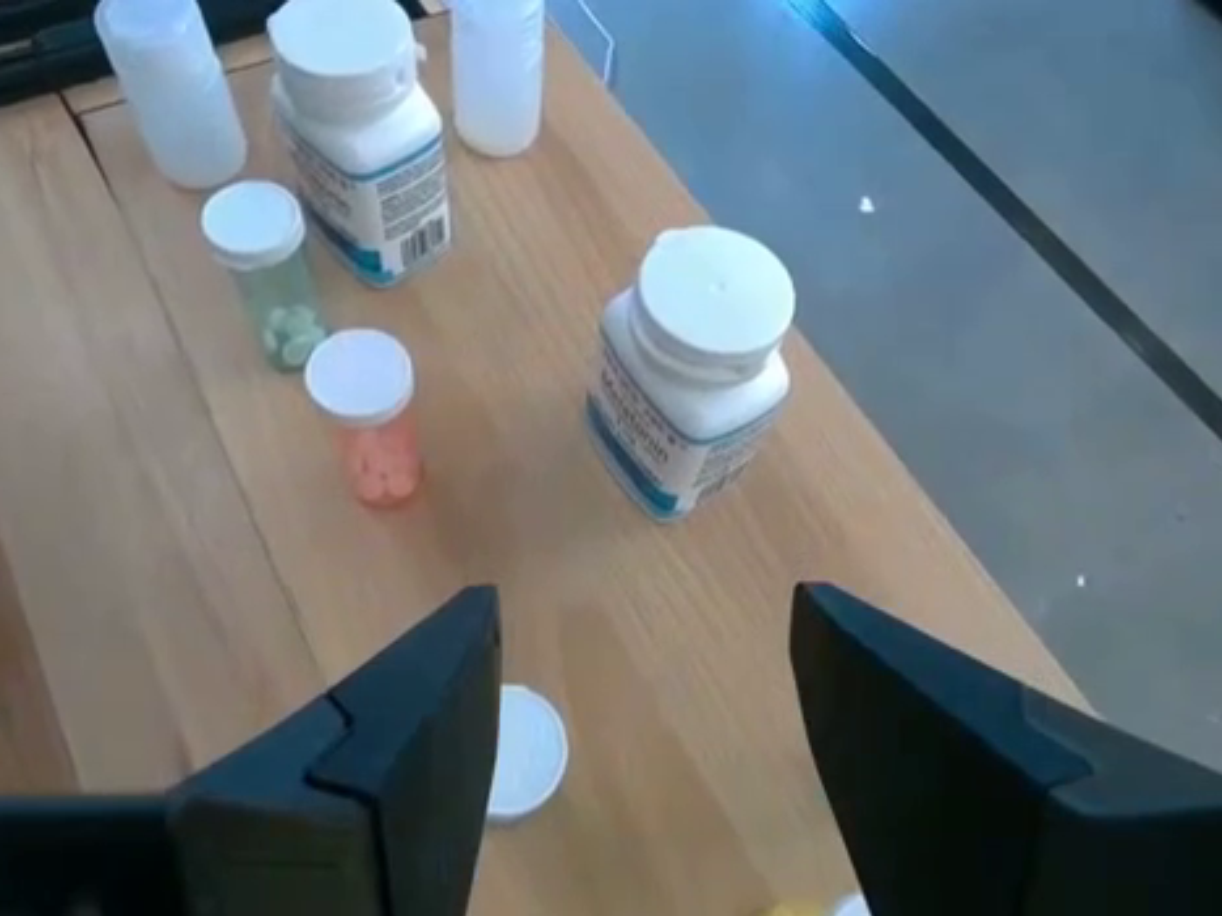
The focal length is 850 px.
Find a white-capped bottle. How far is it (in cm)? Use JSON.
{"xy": [205, 140], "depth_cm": 29.5}
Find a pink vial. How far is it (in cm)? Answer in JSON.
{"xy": [362, 383], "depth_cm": 21.3}
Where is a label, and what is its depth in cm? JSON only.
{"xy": [380, 210], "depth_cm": 26.7}
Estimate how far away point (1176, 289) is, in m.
1.68
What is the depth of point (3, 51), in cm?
52.7
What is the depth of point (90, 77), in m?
0.53
